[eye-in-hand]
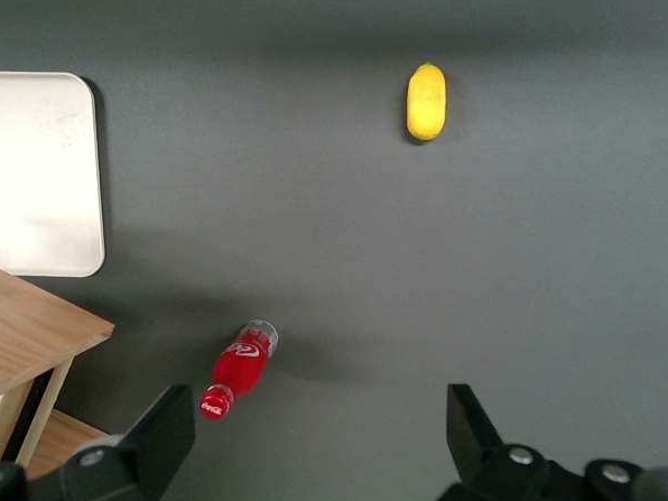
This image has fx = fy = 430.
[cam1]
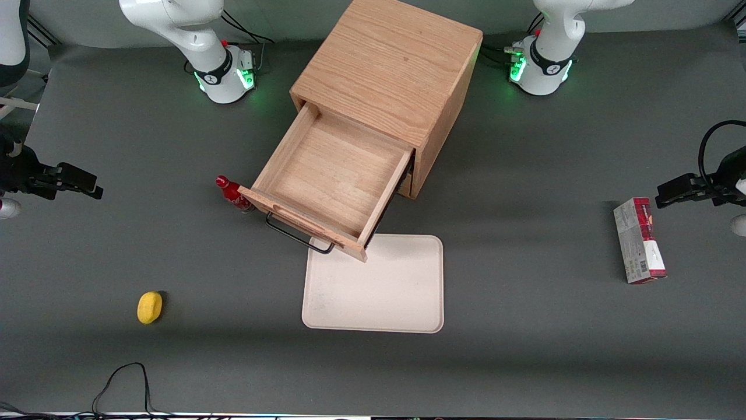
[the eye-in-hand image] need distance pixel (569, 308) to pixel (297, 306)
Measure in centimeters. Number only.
37.3
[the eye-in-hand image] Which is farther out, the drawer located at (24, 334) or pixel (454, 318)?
pixel (454, 318)
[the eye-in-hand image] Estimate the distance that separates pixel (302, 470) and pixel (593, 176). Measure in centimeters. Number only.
57.8
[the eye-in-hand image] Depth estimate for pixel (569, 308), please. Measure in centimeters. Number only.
58.1
